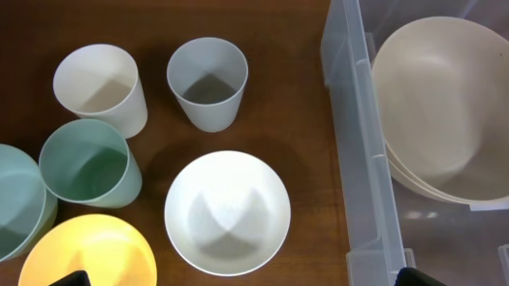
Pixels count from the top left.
how wide the white bowl at 228,211 is? [cm]
Answer: 12.2 centimetres
How far away does the white bowl at 228,211 sit from the point where this was shot? [cm]
Answer: 34.5 centimetres
In the actual world, the yellow bowl at 94,243 is how far from the green cup at 89,170? [cm]
Answer: 7.9 centimetres
